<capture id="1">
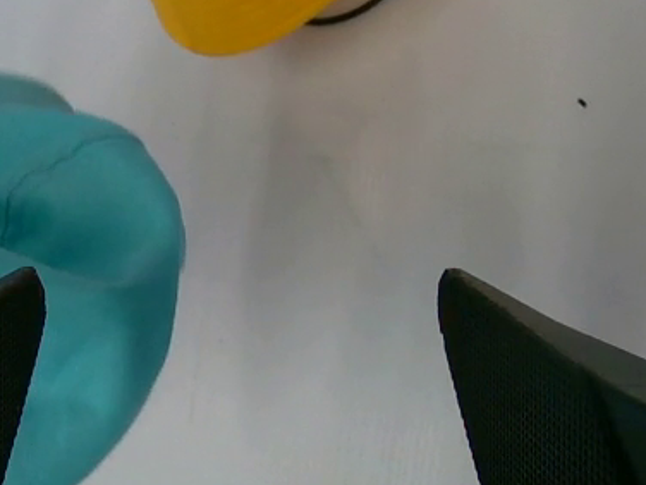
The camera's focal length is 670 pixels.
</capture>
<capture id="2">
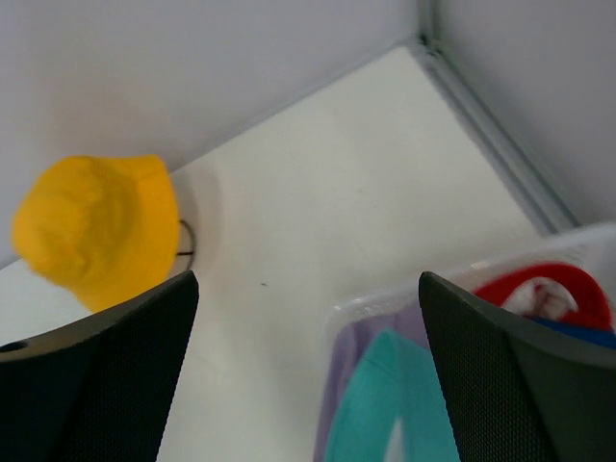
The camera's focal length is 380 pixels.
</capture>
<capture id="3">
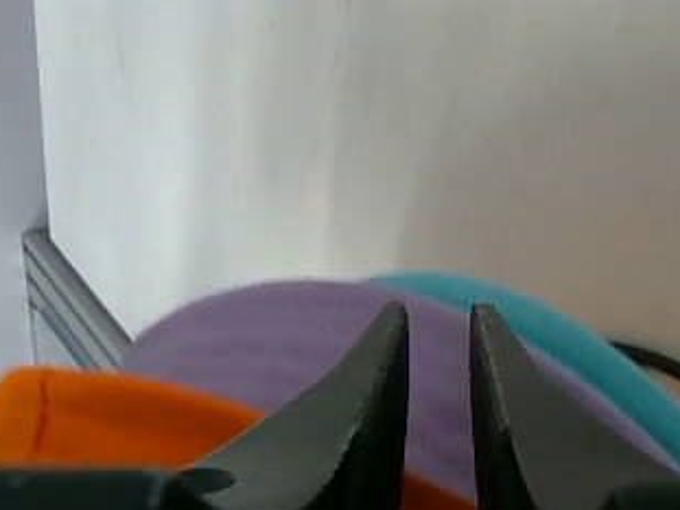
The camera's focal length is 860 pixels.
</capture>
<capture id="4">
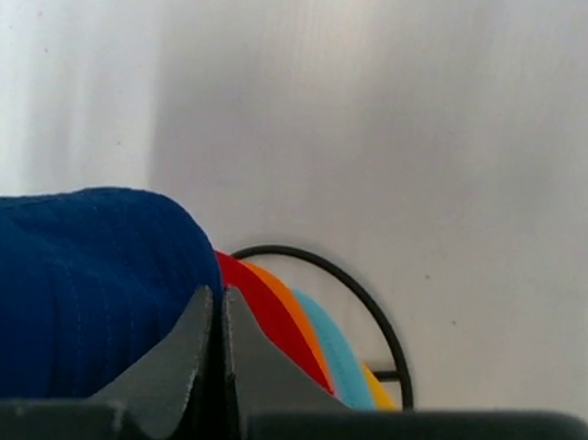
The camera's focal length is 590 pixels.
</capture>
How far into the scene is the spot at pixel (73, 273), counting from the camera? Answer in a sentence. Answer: The distance from the camera to the spot at pixel (73, 273) is 6 inches.
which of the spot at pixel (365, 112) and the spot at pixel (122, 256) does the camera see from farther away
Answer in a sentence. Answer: In terms of distance to the camera, between the spot at pixel (365, 112) and the spot at pixel (122, 256) the larger belongs to the spot at pixel (365, 112).
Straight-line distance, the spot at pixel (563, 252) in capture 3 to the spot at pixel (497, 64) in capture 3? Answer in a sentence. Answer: The estimated distance from the spot at pixel (497, 64) in capture 3 to the spot at pixel (563, 252) in capture 3 is 3 inches.
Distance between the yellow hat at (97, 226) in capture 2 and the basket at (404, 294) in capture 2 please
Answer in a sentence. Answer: Between the yellow hat at (97, 226) in capture 2 and the basket at (404, 294) in capture 2, the distance is 16 inches.
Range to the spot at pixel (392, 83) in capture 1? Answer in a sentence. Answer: The depth of the spot at pixel (392, 83) in capture 1 is 17 inches.
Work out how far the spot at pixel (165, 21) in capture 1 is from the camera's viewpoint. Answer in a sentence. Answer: The distance between the lens and the spot at pixel (165, 21) in capture 1 is 16 inches.
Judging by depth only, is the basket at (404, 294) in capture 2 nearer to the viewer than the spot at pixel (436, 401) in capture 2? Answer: No.
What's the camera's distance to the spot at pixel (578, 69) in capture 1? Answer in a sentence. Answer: The scene depth at the spot at pixel (578, 69) in capture 1 is 15 inches.
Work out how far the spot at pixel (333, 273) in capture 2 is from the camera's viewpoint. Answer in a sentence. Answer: The z-distance from the camera to the spot at pixel (333, 273) in capture 2 is 22 inches.
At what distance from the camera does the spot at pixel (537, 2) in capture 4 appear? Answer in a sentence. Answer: The spot at pixel (537, 2) in capture 4 appears at a camera distance of 10 inches.
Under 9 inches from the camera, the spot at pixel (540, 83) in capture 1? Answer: No.
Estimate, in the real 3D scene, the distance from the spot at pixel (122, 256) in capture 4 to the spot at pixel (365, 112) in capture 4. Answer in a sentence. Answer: Measured point to point, the spot at pixel (122, 256) in capture 4 and the spot at pixel (365, 112) in capture 4 are 7 inches apart.
